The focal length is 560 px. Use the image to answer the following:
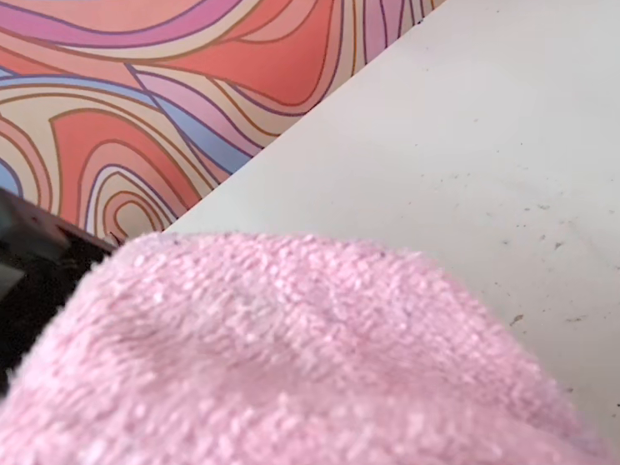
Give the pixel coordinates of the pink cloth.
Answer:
(302, 377)

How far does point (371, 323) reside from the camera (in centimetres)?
9.3

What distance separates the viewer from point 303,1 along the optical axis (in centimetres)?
64.0

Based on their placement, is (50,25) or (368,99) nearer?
(50,25)

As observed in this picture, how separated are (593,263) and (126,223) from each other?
48.5 cm

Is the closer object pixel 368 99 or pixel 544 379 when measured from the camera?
pixel 544 379

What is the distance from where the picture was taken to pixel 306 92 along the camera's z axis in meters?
0.696

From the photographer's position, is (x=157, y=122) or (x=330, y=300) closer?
(x=330, y=300)

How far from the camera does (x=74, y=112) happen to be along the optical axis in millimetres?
565

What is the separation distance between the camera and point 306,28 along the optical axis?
0.657 metres

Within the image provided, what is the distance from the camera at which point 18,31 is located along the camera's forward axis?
1.655 ft

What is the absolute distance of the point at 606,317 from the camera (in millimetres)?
384

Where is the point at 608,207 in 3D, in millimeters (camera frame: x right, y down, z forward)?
(213, -15, 433)

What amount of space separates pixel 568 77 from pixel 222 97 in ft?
1.137

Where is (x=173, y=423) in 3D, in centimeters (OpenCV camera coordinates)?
(-1.8, 2.3, 6.9)

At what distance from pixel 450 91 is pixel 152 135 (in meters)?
0.317

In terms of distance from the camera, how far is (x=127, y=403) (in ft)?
0.225

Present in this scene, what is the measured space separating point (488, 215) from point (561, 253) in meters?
0.064
